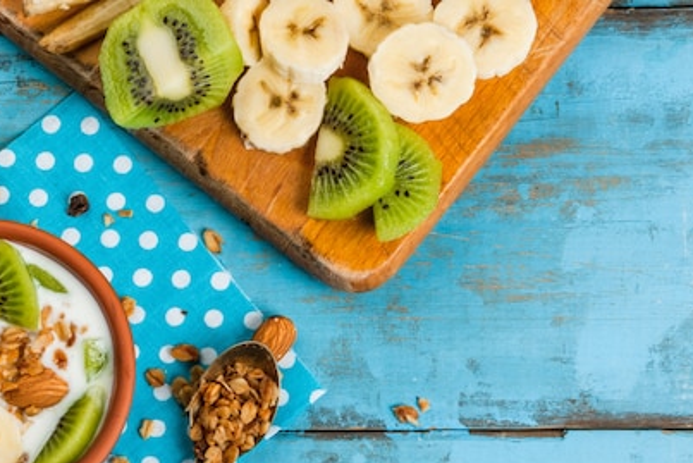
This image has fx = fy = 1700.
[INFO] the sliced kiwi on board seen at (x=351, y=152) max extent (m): 0.050
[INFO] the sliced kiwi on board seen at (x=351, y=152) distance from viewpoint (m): 0.613
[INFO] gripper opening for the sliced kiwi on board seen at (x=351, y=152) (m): 0.030
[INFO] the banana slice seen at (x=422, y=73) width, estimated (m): 0.035
